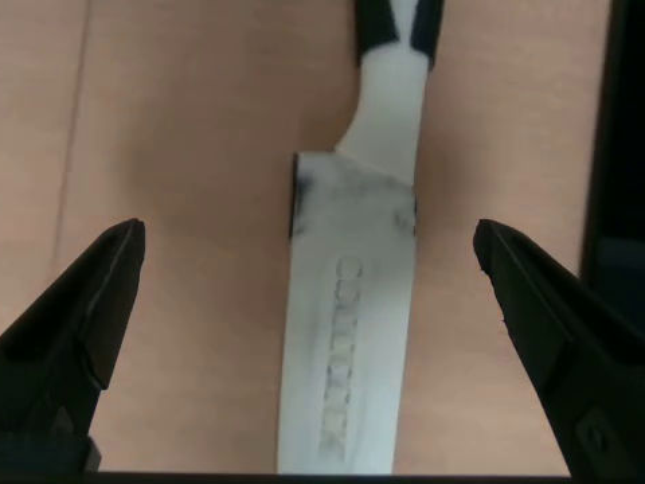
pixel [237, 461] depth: 197 millimeters
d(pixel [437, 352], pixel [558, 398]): 109 millimeters
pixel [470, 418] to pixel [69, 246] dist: 200 millimeters
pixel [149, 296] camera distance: 192 millimeters
